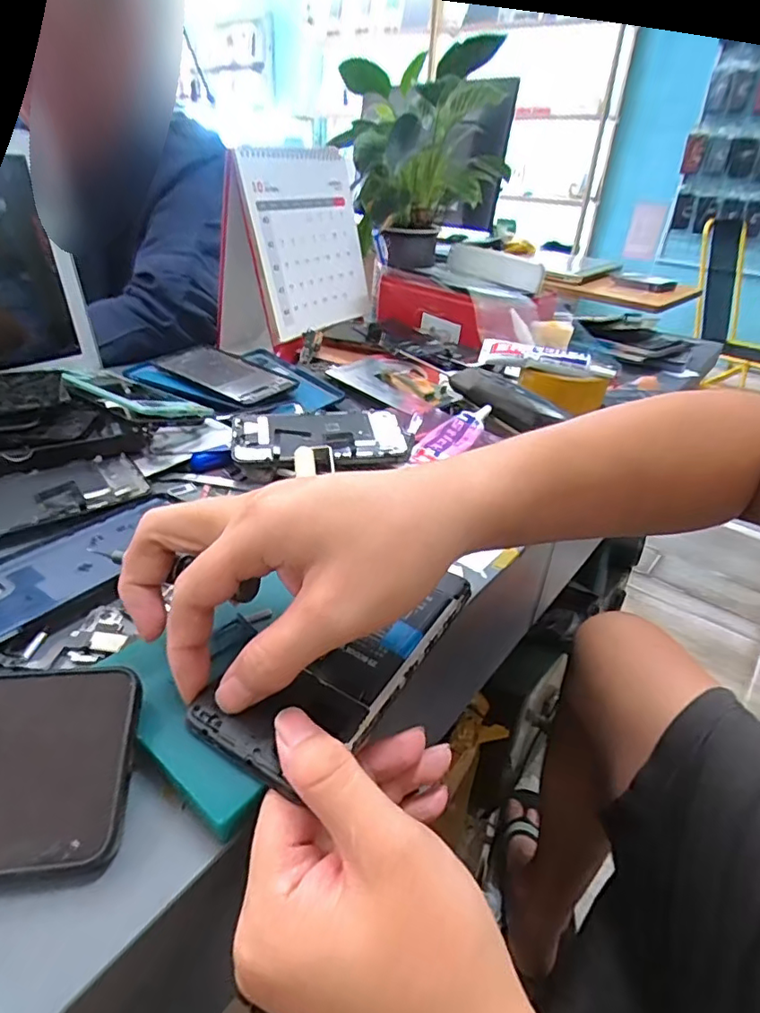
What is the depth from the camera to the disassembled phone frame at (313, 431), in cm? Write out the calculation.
Opposite edges: (230, 444), (413, 444)
Actual size across the line of sight ≈ 15.5 cm
Size in the image = 413 − 230 = 183 px
Focal length ≈ 550 px
Depth = focal length × actual size / size in the image = 550 × 15.5 / 183 = 46.6 cm
